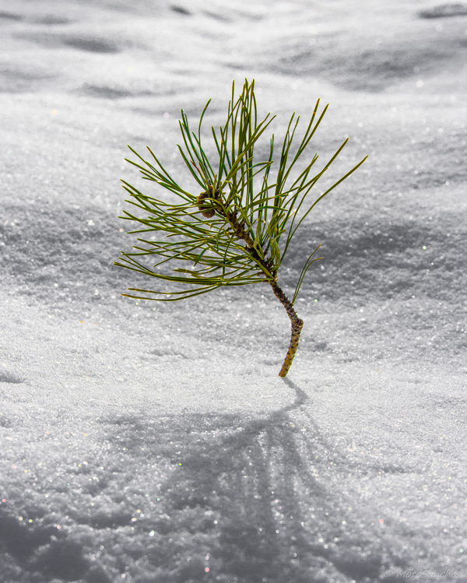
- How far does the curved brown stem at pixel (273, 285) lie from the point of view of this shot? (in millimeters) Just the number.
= 263
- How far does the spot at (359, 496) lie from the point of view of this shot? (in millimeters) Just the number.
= 219
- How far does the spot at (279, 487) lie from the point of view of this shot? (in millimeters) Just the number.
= 221
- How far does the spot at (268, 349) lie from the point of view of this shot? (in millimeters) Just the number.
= 317
